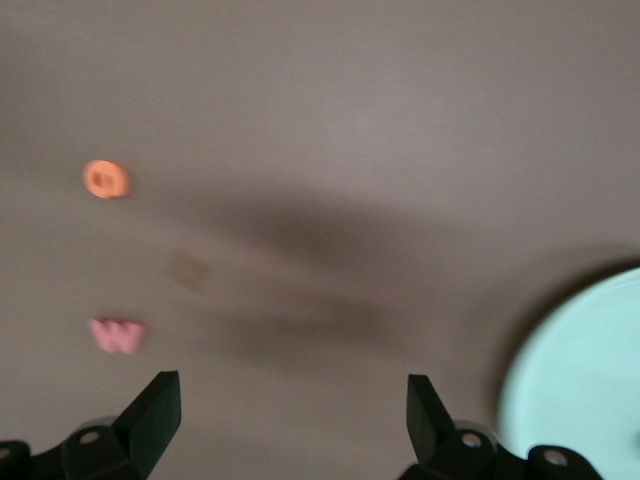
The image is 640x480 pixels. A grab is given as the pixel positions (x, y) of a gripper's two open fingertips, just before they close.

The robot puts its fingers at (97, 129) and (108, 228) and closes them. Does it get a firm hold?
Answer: Yes

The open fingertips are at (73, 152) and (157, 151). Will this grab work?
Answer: No

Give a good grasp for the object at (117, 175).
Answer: [[105, 144], [113, 214]]

